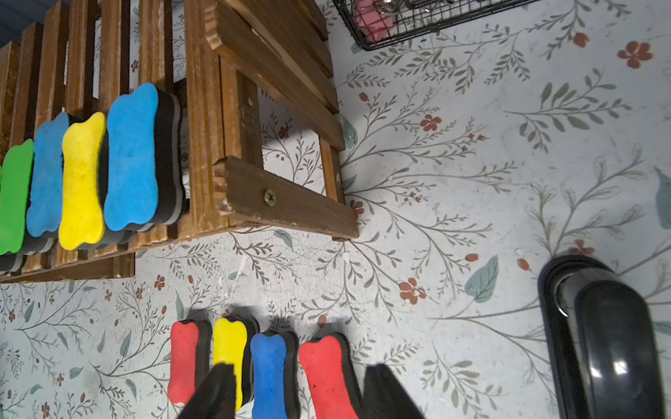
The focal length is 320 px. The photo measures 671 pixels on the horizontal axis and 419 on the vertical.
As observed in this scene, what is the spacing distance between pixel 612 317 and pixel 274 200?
0.171 m

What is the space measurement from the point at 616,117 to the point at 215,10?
26.1 cm

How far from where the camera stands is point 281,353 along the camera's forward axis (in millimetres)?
276

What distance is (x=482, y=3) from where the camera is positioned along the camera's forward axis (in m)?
0.275

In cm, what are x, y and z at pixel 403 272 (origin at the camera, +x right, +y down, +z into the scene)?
(5.2, 4.7, 27.1)

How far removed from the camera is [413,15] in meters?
0.291

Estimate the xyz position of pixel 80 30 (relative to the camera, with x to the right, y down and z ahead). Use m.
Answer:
(-0.200, -0.131, 0.228)

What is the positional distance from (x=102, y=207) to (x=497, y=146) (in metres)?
0.269

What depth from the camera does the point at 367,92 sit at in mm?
303

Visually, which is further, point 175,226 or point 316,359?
point 316,359

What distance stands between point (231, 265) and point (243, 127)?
204mm

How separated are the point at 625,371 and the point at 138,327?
424mm

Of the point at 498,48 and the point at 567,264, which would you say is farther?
the point at 498,48

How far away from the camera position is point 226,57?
6.06 inches

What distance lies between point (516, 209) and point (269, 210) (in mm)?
186

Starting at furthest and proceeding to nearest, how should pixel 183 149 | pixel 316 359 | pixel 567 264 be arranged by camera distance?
pixel 316 359, pixel 567 264, pixel 183 149

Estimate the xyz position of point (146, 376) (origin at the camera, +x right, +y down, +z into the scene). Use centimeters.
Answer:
(-21.7, 17.7, 35.4)

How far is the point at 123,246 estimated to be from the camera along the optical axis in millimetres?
183

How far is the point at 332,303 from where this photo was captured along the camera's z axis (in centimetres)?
28.8

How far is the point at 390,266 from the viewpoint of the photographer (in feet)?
0.904

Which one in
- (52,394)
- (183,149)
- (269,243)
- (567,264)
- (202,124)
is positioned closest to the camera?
(202,124)

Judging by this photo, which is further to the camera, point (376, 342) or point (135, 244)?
point (376, 342)

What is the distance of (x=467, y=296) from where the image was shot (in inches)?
9.96
